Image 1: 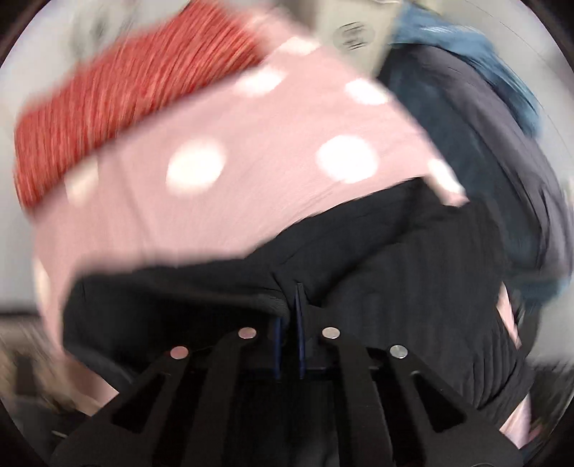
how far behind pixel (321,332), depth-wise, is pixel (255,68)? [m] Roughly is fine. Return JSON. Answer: {"value_m": 0.20}
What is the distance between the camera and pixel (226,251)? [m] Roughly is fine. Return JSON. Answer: {"value_m": 0.20}
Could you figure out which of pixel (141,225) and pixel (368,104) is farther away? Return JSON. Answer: {"value": "pixel (368,104)"}
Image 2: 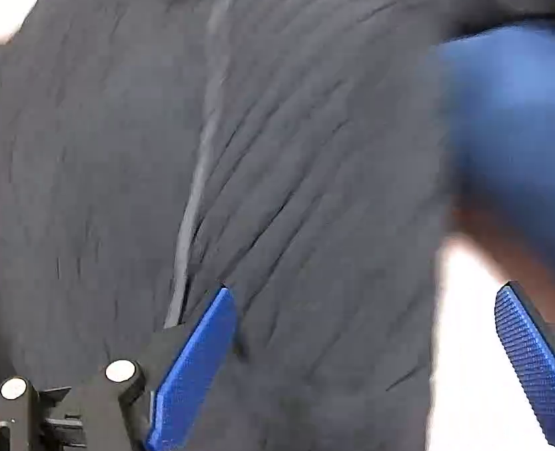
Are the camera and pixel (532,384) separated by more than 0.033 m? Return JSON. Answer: {"value": true}
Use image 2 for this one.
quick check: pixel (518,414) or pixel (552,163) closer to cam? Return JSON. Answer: {"value": "pixel (552,163)"}
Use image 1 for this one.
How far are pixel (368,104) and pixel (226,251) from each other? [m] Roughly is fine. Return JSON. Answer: {"value_m": 0.29}
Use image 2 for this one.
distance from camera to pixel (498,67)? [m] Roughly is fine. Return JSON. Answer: {"value_m": 0.17}
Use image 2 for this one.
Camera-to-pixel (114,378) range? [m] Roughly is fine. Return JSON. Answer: {"value_m": 0.08}
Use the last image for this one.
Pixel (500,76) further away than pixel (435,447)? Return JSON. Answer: {"value": false}
